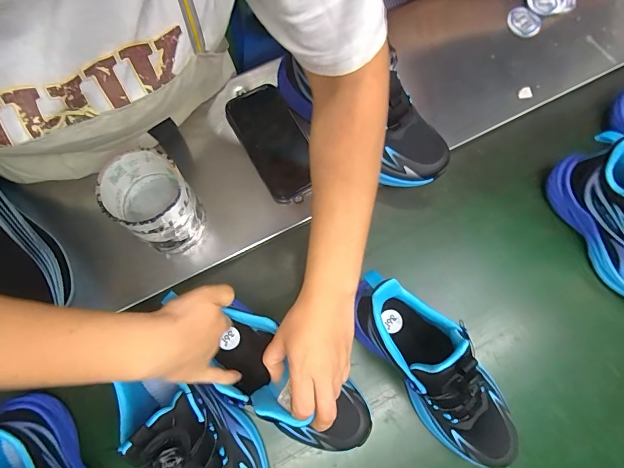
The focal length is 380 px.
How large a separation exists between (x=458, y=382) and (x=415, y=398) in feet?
0.361

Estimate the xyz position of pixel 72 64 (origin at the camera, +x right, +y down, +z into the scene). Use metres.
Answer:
(-0.139, -0.099, 0.210)

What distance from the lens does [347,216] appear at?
324mm

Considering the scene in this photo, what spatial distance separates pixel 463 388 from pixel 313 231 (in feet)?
0.648

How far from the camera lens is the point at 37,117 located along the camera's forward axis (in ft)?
0.737

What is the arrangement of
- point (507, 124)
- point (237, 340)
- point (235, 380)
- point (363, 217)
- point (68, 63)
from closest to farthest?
point (68, 63) < point (363, 217) < point (235, 380) < point (237, 340) < point (507, 124)

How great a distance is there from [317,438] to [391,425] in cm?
10.2

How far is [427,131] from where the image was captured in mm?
467

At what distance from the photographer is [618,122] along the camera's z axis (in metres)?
0.540

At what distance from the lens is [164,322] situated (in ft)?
0.926

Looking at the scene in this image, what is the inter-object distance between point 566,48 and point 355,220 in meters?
0.510

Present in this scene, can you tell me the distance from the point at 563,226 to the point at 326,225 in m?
0.383

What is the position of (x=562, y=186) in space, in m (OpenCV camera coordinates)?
(0.328, -0.062, 0.514)

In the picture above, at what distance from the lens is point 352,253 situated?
332 mm

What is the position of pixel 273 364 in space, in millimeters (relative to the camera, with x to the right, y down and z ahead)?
(-38, 124, 356)

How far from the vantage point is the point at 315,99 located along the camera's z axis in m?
0.330

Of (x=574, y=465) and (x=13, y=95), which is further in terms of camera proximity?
(x=574, y=465)

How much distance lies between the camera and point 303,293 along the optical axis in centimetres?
33.6

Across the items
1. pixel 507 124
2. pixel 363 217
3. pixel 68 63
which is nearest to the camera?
pixel 68 63

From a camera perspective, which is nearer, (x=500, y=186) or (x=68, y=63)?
(x=68, y=63)

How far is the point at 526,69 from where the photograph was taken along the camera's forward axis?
0.572m

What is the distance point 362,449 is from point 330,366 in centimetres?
18.9

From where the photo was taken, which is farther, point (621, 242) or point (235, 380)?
point (621, 242)
